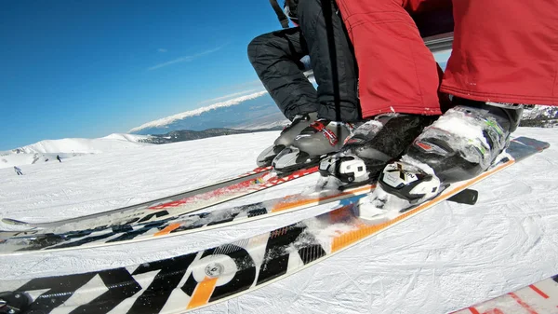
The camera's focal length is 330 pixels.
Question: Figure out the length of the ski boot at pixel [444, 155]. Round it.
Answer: Approximately 0.38 m

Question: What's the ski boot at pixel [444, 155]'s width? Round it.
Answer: Approximately 0.12 m

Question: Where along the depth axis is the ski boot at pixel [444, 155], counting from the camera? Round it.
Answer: Approximately 0.66 m

